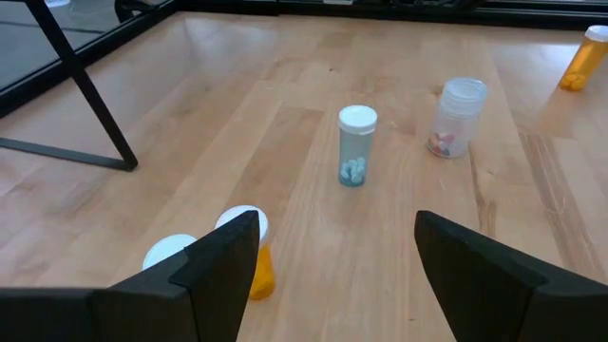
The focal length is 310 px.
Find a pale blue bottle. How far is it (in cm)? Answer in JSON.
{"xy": [356, 143], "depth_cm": 21.5}
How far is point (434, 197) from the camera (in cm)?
23.7
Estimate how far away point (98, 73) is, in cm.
40.8
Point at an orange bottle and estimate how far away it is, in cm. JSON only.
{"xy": [580, 57], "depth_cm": 31.5}
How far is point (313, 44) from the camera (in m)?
0.446
